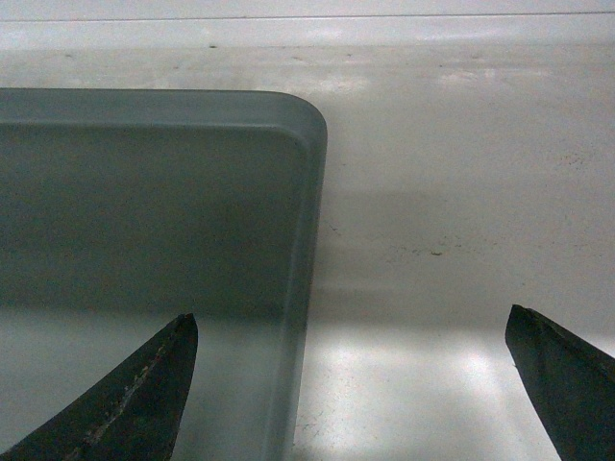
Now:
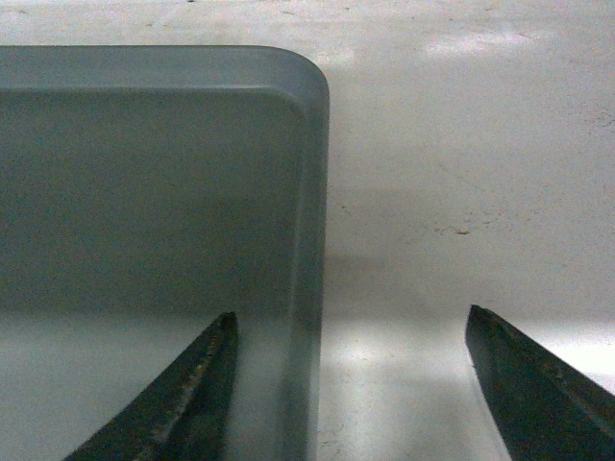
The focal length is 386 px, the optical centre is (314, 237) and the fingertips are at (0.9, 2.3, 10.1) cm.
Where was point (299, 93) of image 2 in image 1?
[301, 131]
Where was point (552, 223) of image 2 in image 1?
[515, 247]
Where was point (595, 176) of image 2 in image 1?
[558, 207]
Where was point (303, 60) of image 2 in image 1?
[304, 103]
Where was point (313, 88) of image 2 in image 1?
[314, 127]
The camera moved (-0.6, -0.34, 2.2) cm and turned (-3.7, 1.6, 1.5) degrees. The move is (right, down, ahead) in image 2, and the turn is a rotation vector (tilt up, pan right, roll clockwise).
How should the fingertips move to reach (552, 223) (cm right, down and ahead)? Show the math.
Match in image 1: (515, 247)
Lens distortion: small
Corrected for the turn = (515, 247) rotated by (3.7, -1.6, -1.5) degrees = (502, 217)
Shift in x = 502 - 552 = -50 px
Pixels from centre = 502 - 314 = 188 px
Depth = (focal length * move right - pixels from centre * move ahead) / shift = (386 * (-0.6) - 188 * 2.2) / (-50) = (-231.6 - 413.6) / (-50) = -645.2 / (-50) = 12.9 cm
Right of the camera = (x - centre x) * depth / focal length = (552 - 314) * 12.9 / 386 = 8.0 cm
Down from the camera = (y - centre y) * depth / focal length = (223 - 237) * 12.9 / 386 = -0.5 cm
From the fingertips = (right, down, depth) - fingertips = (8.0, -0.5, 12.9) - (0.9, 2.3, 10.1) = (7.1, -2.8, 2.8) cm
Would the fingertips close on that exact spot? no
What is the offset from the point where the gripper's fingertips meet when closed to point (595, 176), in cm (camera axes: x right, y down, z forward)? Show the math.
Match in image 1: (558, 207)
Lens distortion: small
Corrected for the turn = (558, 207) rotated by (3.7, -1.6, -1.5) degrees = (544, 176)
Shift in x = 544 - 595 = -51 px
Pixels from centre = 544 - 314 = 230 px
Depth = (focal length * move right - pixels from centre * move ahead) / shift = (386 * (-0.6) - 230 * 2.2) / (-51) = (-231.6 - 506) / (-51) = -737.6 / (-51) = 14.5 cm
Right of the camera = (x - centre x) * depth / focal length = (595 - 314) * 14.5 / 386 = 10.6 cm
Down from the camera = (y - centre y) * depth / focal length = (176 - 237) * 14.5 / 386 = -2.3 cm
From the fingertips = (right, down, depth) - fingertips = (10.6, -2.3, 14.5) - (0.9, 2.3, 10.1) = (9.7, -4.6, 4.4) cm
Would the fingertips close on that exact spot? no
